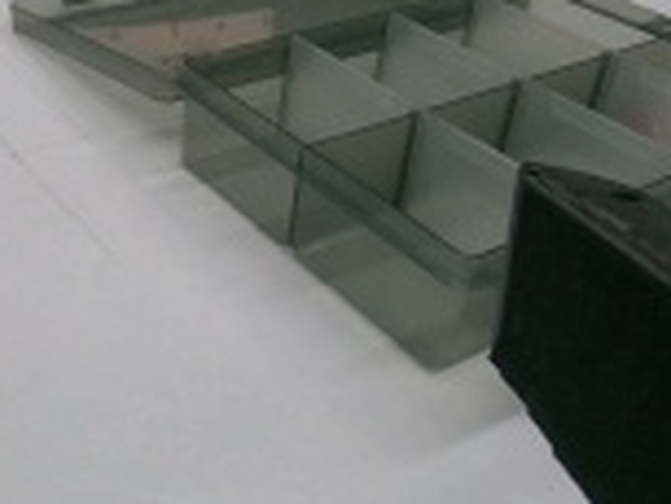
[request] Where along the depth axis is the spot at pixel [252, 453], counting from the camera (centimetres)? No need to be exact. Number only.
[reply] 31
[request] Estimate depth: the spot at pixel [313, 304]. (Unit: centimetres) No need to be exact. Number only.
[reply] 38
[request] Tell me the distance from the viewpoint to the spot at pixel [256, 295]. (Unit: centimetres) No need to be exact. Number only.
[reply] 38
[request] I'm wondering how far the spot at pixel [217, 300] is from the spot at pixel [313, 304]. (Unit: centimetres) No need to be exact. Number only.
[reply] 4
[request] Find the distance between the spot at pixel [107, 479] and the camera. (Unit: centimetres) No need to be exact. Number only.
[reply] 29
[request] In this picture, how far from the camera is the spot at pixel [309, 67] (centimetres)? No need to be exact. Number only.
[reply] 46
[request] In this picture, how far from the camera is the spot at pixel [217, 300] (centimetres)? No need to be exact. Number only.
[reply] 37
